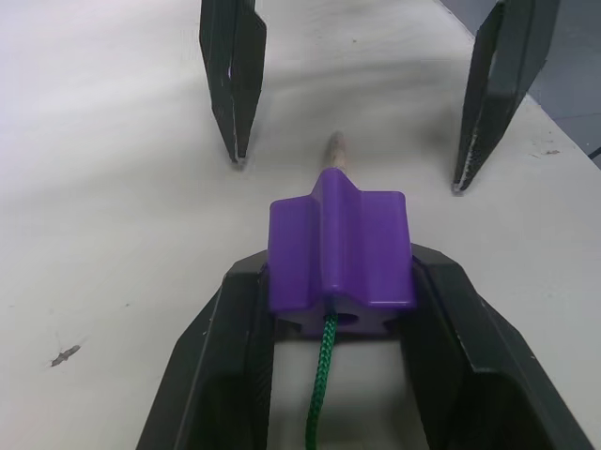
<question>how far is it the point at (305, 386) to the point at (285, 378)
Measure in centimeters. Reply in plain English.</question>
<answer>Going straight from the point at (305, 386) to the point at (285, 378) covers 0.5 cm.</answer>
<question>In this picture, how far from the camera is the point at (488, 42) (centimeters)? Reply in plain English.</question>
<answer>The camera is separated from the point at (488, 42) by 10.0 cm.</answer>
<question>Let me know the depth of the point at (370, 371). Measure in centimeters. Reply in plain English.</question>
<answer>The point at (370, 371) appears at a camera distance of 8.7 cm.</answer>
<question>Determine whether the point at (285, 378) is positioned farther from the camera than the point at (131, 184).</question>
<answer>Nope</answer>
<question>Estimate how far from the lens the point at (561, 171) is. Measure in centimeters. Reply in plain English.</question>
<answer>The point at (561, 171) is at a depth of 11.8 cm.</answer>
